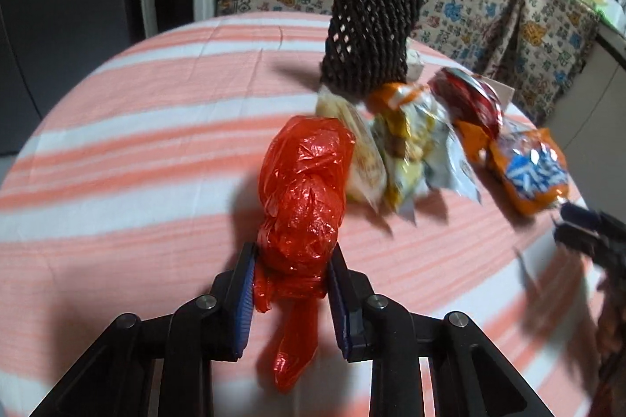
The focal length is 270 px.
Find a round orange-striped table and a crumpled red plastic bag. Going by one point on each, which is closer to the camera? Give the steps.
Round orange-striped table: pixel (116, 153), depth ≈ 15.8 cm
Crumpled red plastic bag: pixel (302, 193), depth ≈ 9.5 cm
Compare the depths: 9.5 < 15.8
Closer to the camera: crumpled red plastic bag
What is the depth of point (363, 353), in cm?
6.3
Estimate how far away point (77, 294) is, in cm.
9.9
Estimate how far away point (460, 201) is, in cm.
17.5
